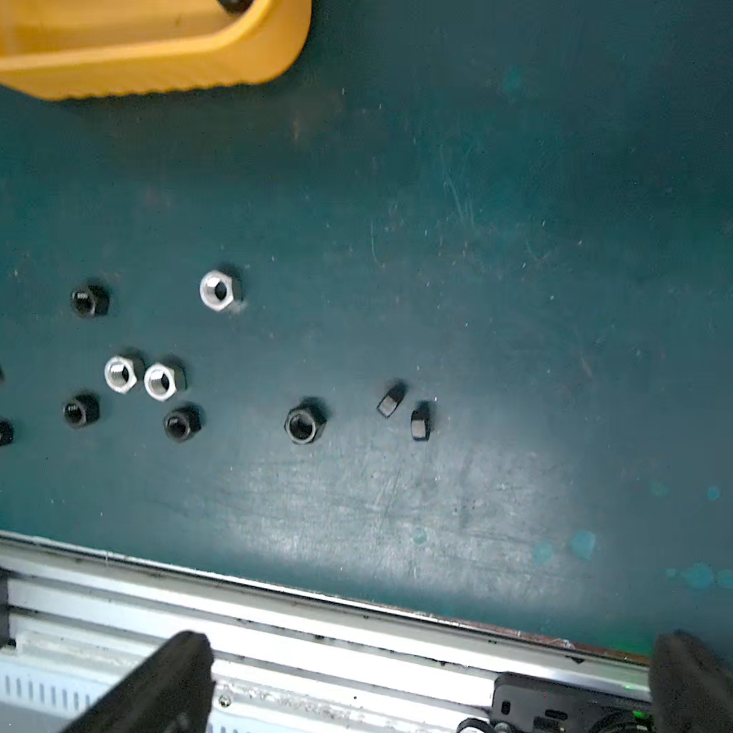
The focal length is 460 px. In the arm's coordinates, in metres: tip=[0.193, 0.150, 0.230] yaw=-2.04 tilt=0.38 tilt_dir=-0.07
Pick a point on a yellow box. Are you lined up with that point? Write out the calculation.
Yellow box: pixel (224, 49)
Going straight down, the gripper lands at: (472, 444)
Gap right in the picture: about -0.135 m
Gap up in the picture: about 0.209 m
Picture right, in the arm's axes = (cos(yaw), sin(yaw)) = (cos(-2.04), sin(-2.04)) = (-0.452, -0.892)
Picture up, in the arm's axes = (-sin(yaw), cos(yaw)) = (0.892, -0.452)
Move = gap right * picture right + gap up * picture up = -0.135 * (-0.452, -0.892) + 0.209 * (0.892, -0.452) = (0.247, 0.026) m
Goal = tip + move = (0.193, 0.150) + (0.247, 0.026) = (0.440, 0.176) m
Length of the move = sqrt(0.247^2 + 0.026^2) = 0.248 m
Lined up (within 0.02 m)? 0.248 >= 0.02, so no
